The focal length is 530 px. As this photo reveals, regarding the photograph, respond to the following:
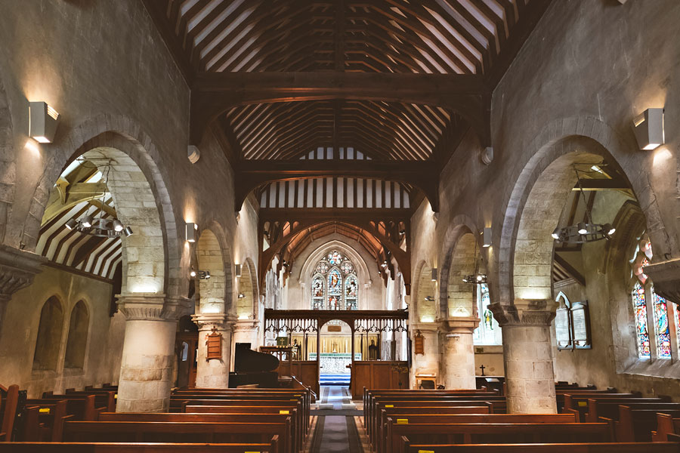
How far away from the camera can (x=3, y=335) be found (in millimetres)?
8844

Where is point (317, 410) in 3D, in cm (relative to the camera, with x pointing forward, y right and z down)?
(1245, -52, 433)

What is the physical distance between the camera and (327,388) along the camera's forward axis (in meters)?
18.4

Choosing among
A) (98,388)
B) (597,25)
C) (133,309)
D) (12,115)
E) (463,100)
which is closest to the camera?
(12,115)

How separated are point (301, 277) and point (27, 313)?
16574 millimetres

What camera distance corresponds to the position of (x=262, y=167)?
1198 cm

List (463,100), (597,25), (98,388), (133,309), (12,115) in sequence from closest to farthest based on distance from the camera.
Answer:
(12,115) → (597,25) → (133,309) → (463,100) → (98,388)

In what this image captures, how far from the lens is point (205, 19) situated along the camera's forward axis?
24.1 ft

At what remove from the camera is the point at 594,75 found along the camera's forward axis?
16.2 feet

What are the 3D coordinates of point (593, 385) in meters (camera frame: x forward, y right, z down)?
(11.41, 5.46, 3.42)

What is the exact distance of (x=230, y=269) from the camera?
11.3m

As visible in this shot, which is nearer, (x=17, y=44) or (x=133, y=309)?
(x=17, y=44)

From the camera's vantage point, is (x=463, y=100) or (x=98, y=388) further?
(x=98, y=388)

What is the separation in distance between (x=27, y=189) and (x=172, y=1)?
12.5ft

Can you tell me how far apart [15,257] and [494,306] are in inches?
228

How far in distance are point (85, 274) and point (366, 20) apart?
26.9 feet

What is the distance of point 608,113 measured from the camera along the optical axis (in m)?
4.64

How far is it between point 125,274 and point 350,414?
6.55 metres

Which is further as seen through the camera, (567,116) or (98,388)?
(98,388)

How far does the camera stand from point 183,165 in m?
7.81

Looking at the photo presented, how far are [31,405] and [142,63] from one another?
4.97 meters

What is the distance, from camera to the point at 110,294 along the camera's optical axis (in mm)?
13297

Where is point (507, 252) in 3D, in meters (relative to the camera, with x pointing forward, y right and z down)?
(7.31, 2.31, 0.36)
